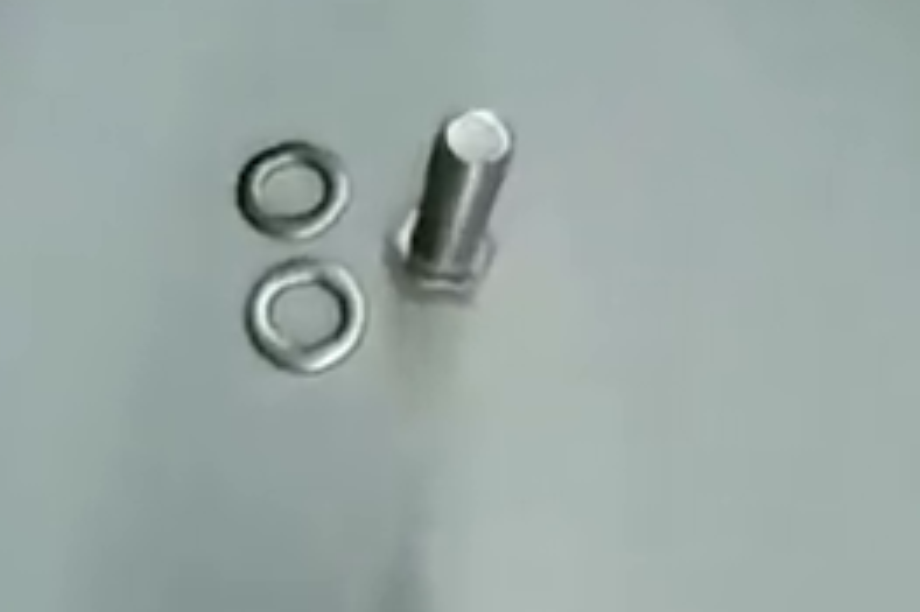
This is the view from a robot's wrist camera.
Do you know how wide the small washer at pixel (292,155) is? Give it in millimeters. Leave out the unit.

36

